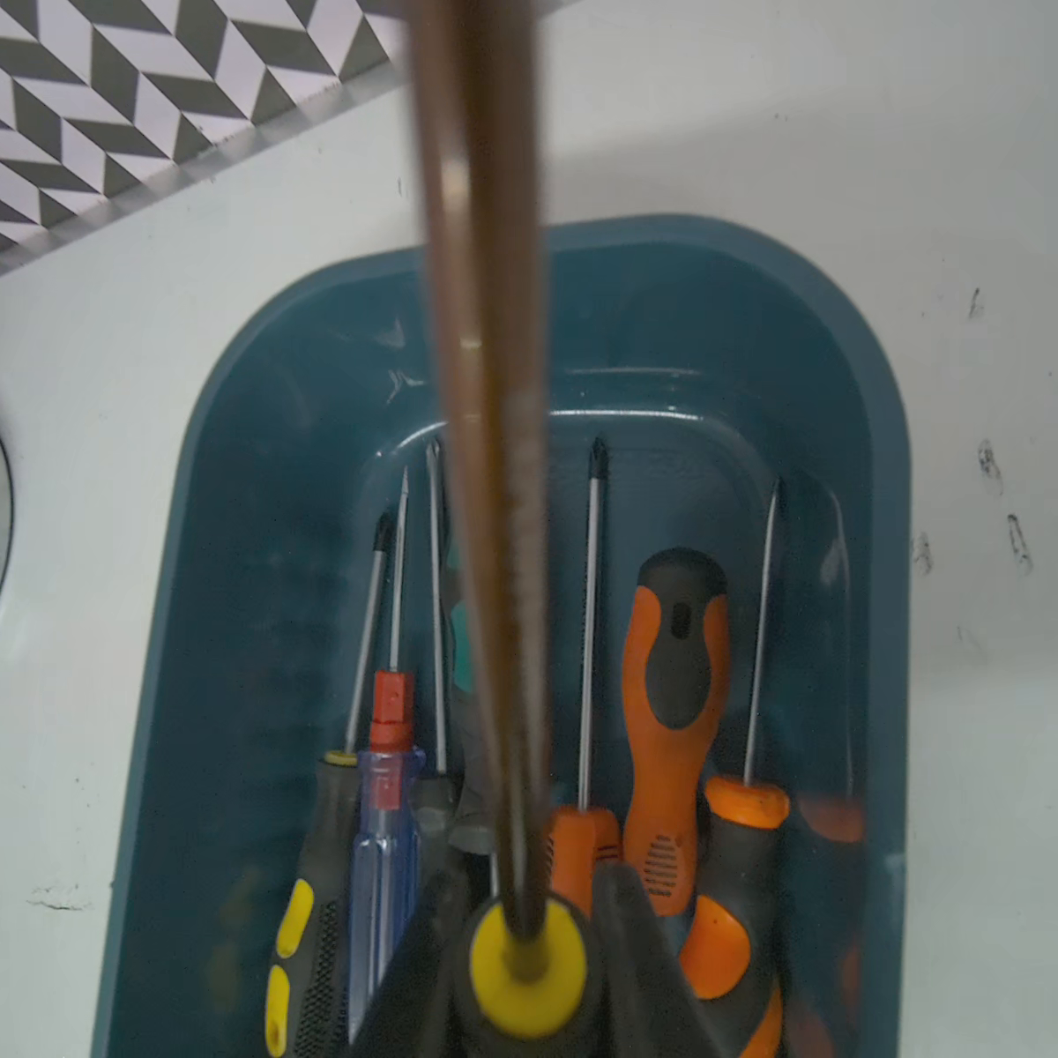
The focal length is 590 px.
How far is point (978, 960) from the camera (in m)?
0.139
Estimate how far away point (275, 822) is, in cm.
18.1
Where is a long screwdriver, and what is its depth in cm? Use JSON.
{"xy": [677, 626], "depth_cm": 14.4}
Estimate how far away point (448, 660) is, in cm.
18.5
